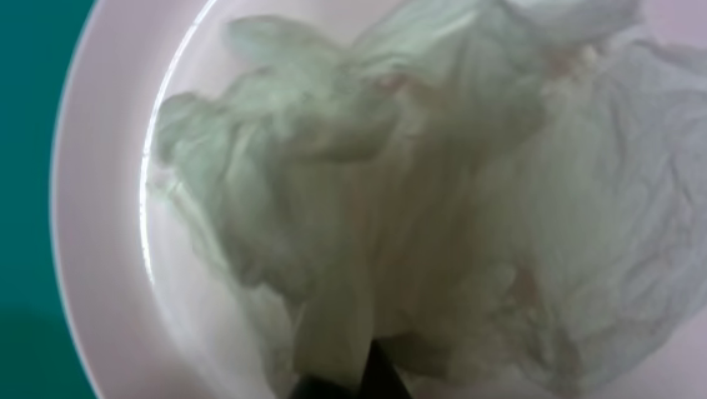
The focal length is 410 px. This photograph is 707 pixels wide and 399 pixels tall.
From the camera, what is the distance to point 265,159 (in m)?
0.11

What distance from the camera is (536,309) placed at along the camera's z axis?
9.8cm

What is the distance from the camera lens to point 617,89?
9.9 centimetres

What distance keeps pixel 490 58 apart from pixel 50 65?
137mm

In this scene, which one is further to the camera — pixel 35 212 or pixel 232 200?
pixel 35 212

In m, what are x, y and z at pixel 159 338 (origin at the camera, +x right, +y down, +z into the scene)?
(-0.053, 0.038, 0.110)

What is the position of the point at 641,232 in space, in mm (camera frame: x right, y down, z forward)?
(68, 8, 96)

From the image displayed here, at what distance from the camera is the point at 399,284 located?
0.336ft

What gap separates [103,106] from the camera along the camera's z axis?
0.357 ft

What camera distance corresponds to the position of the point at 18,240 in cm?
13.1

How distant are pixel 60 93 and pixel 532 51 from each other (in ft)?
0.47

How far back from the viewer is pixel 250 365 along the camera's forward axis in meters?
0.11

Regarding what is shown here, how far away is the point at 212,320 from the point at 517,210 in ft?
0.28

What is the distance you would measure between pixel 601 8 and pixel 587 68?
15mm

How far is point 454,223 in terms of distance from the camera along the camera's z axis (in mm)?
103

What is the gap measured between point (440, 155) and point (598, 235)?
4.3 cm

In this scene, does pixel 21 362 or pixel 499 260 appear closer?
pixel 499 260

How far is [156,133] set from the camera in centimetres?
11.5

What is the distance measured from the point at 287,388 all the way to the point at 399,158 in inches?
2.64

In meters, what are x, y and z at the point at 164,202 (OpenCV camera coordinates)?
(-0.054, 0.001, 0.114)
